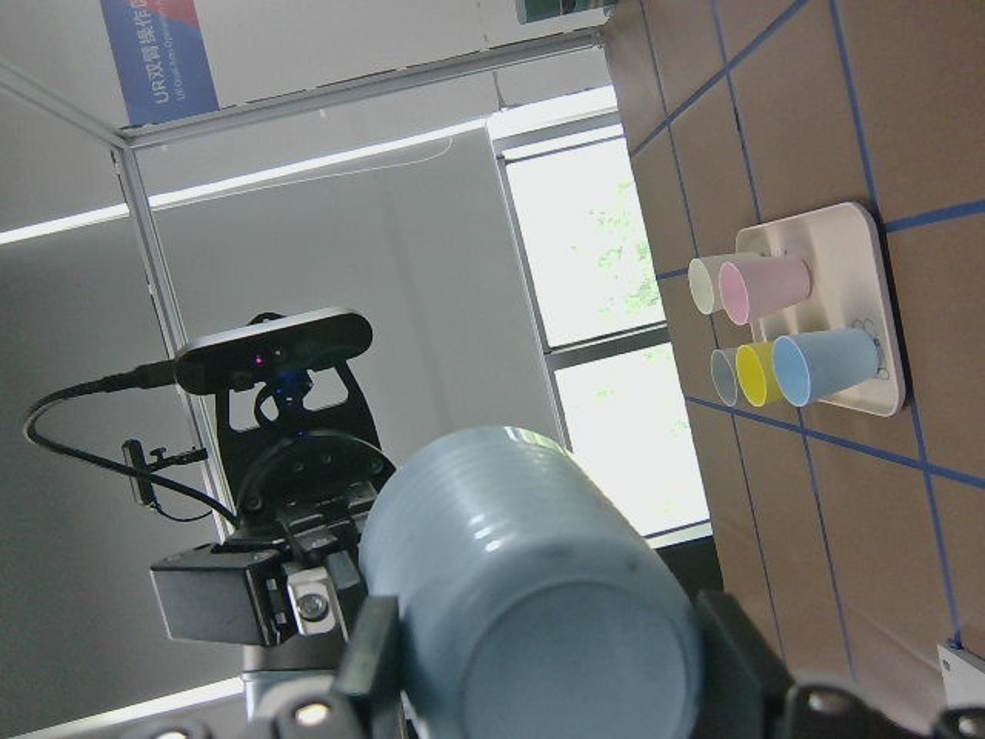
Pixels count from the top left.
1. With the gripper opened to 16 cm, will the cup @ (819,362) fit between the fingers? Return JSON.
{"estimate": true}
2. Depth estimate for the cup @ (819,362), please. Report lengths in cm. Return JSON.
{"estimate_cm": 70.9}
